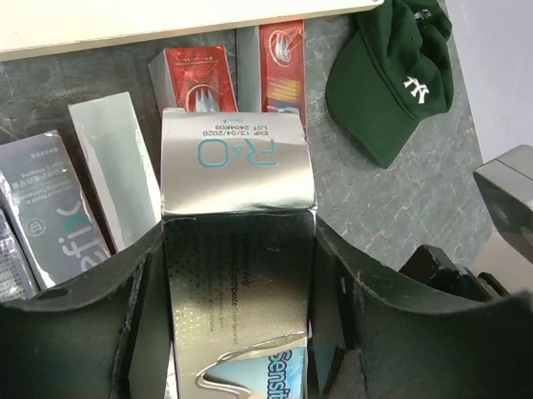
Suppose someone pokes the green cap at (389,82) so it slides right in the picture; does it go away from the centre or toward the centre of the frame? Away from the centre.
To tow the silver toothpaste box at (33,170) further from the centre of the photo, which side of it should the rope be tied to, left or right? Left.
